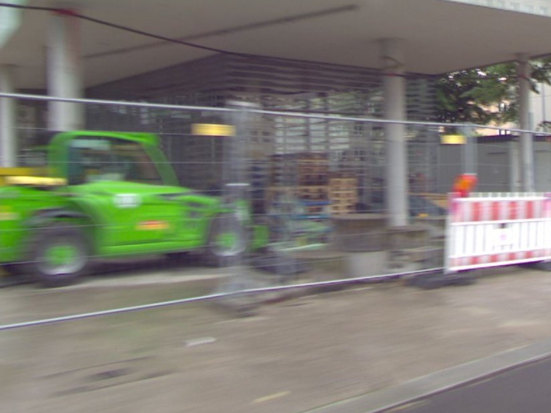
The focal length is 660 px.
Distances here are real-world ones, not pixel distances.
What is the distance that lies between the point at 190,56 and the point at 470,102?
1448 cm

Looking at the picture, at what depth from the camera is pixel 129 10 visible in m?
12.4

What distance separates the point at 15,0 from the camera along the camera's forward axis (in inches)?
470

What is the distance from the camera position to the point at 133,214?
9.12 m

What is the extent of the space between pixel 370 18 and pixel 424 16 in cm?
110

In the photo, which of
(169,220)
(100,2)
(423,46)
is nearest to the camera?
(169,220)

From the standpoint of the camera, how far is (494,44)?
1636cm

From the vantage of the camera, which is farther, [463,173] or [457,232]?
[463,173]

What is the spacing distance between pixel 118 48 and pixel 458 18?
799 centimetres

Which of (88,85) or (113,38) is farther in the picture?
(88,85)

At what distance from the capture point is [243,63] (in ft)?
65.3

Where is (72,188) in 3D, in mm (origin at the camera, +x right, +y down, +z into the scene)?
(-2641, -238, 9137)

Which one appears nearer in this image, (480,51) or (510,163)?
(480,51)

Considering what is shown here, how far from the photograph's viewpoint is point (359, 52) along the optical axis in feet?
56.7

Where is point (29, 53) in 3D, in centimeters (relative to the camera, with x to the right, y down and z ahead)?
(-605, -368, 1709)

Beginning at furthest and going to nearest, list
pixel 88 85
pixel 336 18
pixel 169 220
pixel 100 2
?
pixel 88 85, pixel 336 18, pixel 100 2, pixel 169 220

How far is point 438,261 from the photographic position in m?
9.46

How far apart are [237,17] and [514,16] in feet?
18.5

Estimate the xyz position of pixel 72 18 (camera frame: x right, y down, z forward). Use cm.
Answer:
(-344, -312, 1166)

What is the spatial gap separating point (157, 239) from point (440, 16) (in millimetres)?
7355

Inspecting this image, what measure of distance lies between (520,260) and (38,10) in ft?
31.1

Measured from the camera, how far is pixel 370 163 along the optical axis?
64.7 ft

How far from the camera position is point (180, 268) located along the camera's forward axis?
382 inches
